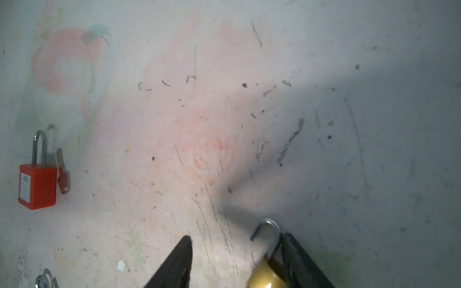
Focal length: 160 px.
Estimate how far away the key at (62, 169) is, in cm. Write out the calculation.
True size ≈ 5.3 cm
Edges: (60, 148), (65, 193)
Size in the image = √((65 - 60)² + (193 - 148)²) = 45 px
Distance = focal length · true size / size in the image = 160 · 5.3 / 45 = 18.8 cm
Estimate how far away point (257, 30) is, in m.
0.104
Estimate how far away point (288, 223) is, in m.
0.097
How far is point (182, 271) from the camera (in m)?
0.078
